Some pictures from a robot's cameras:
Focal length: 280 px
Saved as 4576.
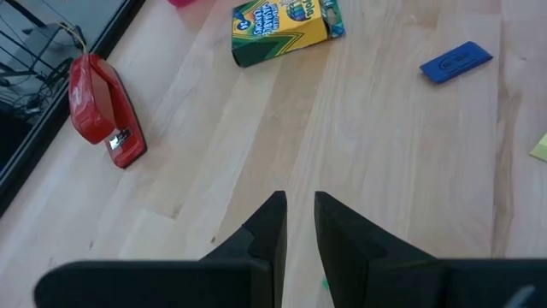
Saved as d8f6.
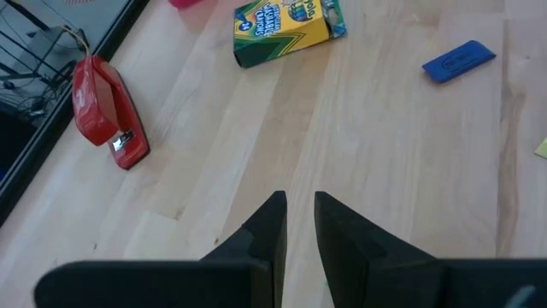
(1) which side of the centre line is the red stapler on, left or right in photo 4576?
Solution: Left
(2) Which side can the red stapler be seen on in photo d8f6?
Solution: Left
